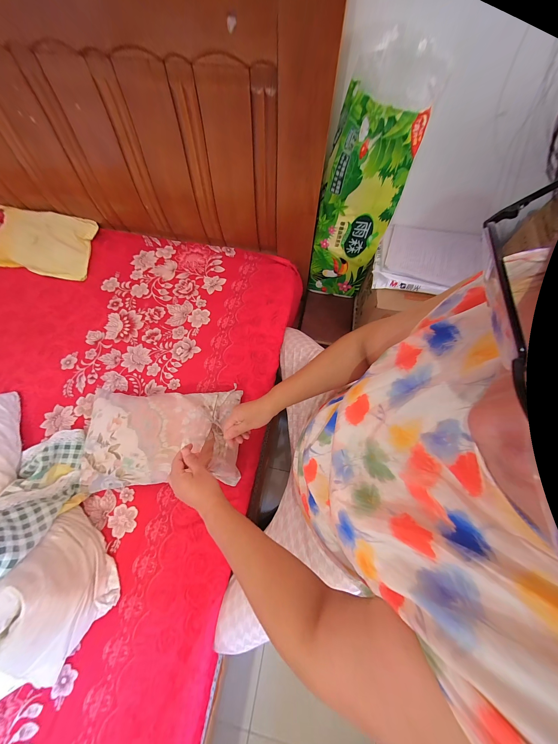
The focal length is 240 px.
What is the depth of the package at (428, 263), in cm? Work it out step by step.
Opposite edges: (374, 256), (482, 266)
Real span ≈ 33.0 cm
Apparent span = √((482 − 374)² + (266 − 256)²) = 108 px
Distance = focal length × real span / apparent span = 240 × 33.0 / 108 = 73.3 cm
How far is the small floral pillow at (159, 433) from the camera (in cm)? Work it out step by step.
Opposite edges: (84, 447), (237, 446)
Real span ≈ 37.4 cm
Apparent span = √((237 − 84)² + (447 − 446)²) = 153 px
Distance = focal length × real span / apparent span = 240 × 37.4 / 153 = 58.7 cm
